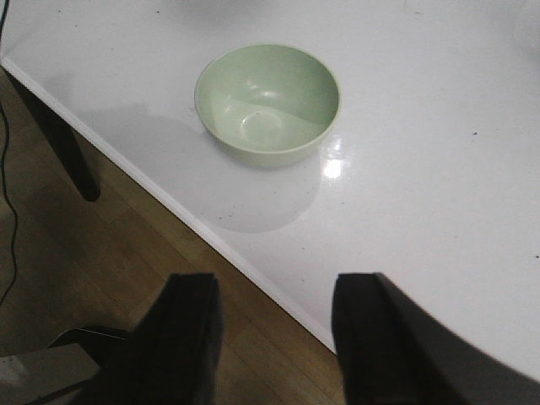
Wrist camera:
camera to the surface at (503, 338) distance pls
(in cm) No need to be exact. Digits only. 34
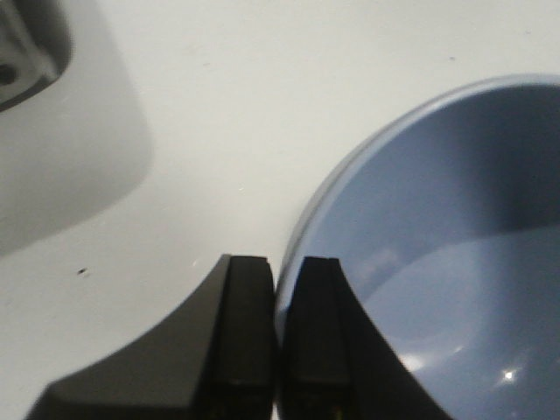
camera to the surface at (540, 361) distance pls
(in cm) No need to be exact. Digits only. 15
